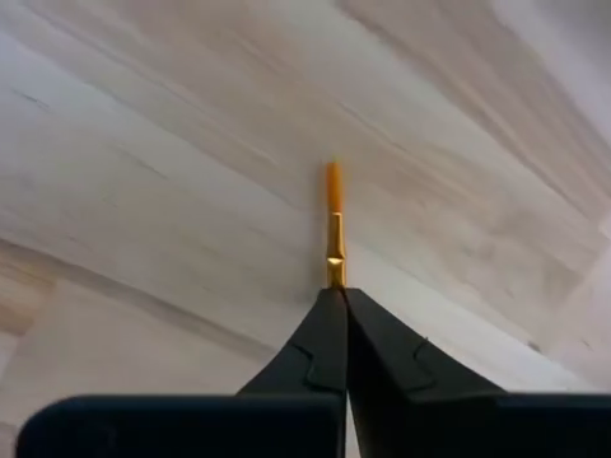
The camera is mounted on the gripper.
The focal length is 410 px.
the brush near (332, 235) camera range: 10.9 cm
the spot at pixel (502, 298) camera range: 12.9 cm
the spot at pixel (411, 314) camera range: 12.3 cm
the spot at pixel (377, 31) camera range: 9.6 cm
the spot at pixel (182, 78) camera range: 9.0 cm
